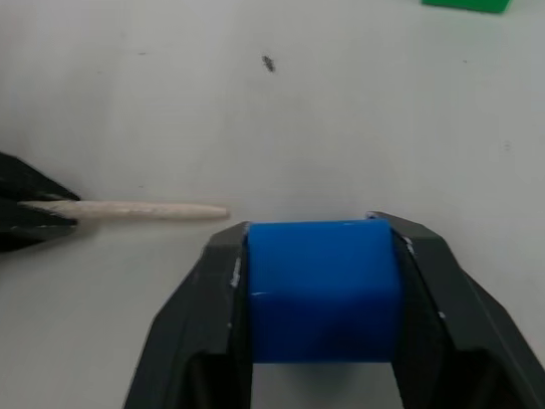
Q: How far off is point (305, 292) from whoever took this picture? Tell me briefly.
A: About 7.4 centimetres.
Q: Could you figure out which of the small chunky blue plastic block at (321, 288) and point (21, 213) is farther away? Answer in a sentence.
A: Point (21, 213) is further away.
Q: Distance of point (338, 362) from the lens? Answer in a sentence.
A: It's 7.8 centimetres away.
Q: Please determine how far apart point (443, 194) and the small chunky blue plastic block at (321, 288) are. Tell me briefly.
A: Roughly 5.5 centimetres.
Q: the depth at point (236, 85)? Tell me briefly.
A: Approximately 13.1 centimetres.
Q: Along the viewing direction, how far away is point (287, 64)? Tell me briefly.
A: 13.3 centimetres, roughly.
